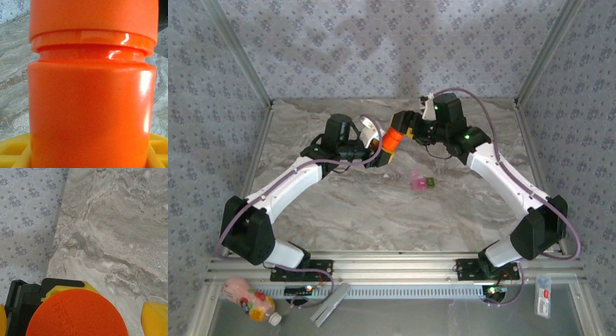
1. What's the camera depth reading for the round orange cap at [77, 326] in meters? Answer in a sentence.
That's 0.08 m.
